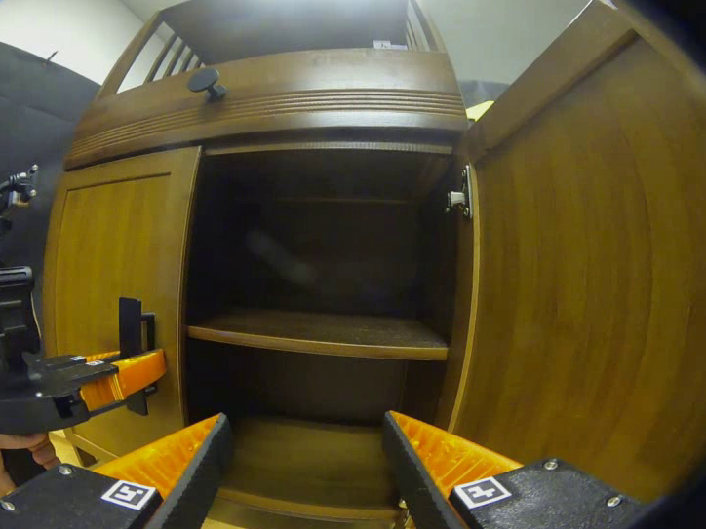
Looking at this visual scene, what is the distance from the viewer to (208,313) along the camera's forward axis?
0.413m

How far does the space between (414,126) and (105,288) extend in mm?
420

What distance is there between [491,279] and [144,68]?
906mm

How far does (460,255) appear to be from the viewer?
0.288 meters

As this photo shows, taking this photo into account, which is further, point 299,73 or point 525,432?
point 299,73

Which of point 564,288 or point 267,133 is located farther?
point 267,133

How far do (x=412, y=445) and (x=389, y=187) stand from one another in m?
0.462

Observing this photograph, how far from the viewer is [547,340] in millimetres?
148

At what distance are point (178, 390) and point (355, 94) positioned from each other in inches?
16.71

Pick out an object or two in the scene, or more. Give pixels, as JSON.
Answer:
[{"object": "shelf", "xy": [316, 333]}]

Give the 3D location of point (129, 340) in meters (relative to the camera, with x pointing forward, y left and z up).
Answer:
(0.262, 0.236, -0.092)

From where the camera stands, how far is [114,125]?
0.324 m

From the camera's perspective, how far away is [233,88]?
0.317 metres

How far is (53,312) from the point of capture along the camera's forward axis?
0.297 meters

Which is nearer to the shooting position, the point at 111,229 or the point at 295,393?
the point at 111,229

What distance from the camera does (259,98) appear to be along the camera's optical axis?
310mm

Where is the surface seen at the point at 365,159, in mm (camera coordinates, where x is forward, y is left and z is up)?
(347, -17, 139)

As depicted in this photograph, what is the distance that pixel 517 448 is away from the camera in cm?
14.3
